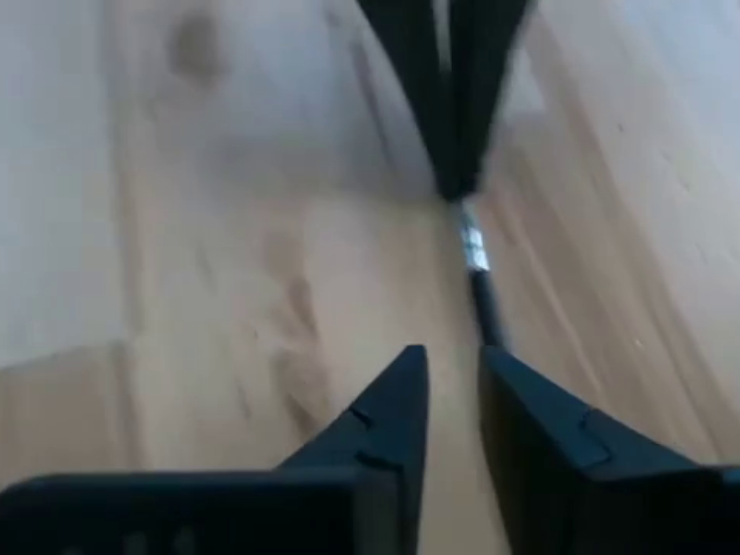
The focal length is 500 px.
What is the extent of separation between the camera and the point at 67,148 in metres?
0.17

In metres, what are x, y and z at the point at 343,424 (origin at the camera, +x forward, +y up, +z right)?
(0.069, -0.020, -0.004)

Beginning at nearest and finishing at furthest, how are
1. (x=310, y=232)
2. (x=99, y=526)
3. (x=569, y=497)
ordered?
1. (x=99, y=526)
2. (x=569, y=497)
3. (x=310, y=232)

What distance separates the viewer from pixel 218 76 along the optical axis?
0.17 m

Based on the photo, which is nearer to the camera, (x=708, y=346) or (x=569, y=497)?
(x=569, y=497)

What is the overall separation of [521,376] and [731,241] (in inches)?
3.95

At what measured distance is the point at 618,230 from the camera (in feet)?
0.47

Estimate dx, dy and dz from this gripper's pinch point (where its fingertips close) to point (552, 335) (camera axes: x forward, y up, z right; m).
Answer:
(0.024, 0.003, 0.029)

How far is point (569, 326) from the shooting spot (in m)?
0.13

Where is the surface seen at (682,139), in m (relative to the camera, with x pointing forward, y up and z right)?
(0.153, 0.045, 0.101)

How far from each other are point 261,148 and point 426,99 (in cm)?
5.6

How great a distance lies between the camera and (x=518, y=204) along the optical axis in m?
0.15

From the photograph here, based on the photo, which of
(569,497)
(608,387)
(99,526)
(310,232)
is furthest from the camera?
(310,232)

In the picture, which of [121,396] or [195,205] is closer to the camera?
[121,396]

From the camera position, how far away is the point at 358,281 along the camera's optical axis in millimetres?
141

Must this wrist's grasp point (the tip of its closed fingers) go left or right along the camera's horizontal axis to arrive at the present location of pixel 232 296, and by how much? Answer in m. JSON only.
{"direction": "left", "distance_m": 0.058}

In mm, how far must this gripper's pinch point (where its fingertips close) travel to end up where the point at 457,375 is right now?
23

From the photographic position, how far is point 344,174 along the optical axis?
0.15m

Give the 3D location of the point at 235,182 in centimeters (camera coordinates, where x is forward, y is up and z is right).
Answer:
(15.7, 2.9, -4.1)

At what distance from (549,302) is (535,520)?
0.247 ft

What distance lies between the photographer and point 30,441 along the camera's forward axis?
13.0 centimetres

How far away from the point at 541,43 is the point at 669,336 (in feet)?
0.36

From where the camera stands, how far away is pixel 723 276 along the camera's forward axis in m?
0.13

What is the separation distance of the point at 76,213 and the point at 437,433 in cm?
12.3

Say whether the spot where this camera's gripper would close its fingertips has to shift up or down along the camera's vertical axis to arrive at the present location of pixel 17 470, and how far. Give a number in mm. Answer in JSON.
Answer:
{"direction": "down", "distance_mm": 29}

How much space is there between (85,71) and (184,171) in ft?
0.19
